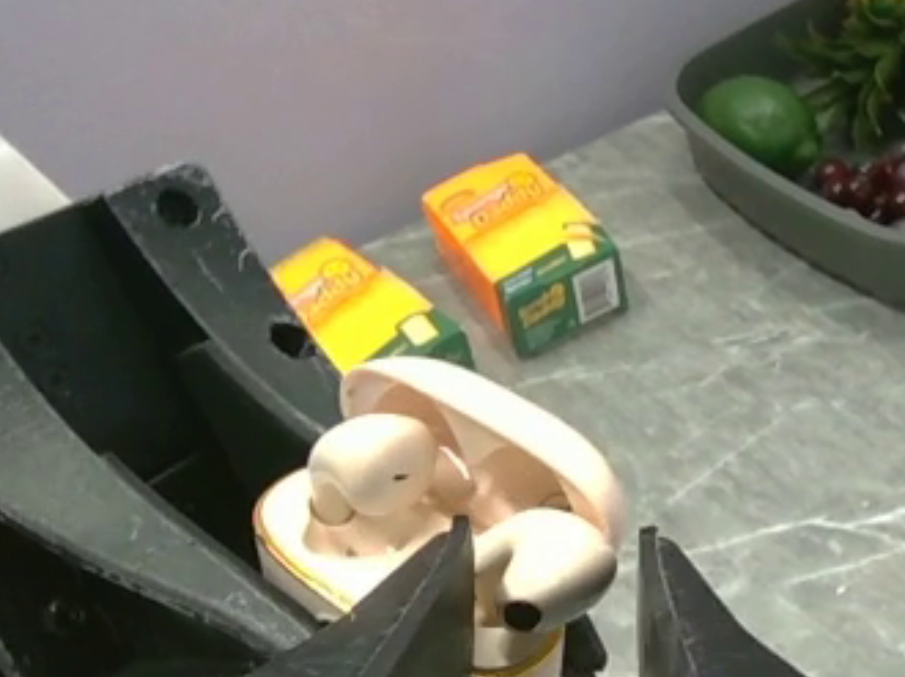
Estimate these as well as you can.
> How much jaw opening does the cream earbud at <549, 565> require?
1.7 centimeters or so.
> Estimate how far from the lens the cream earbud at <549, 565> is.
That's 14.4 centimeters.
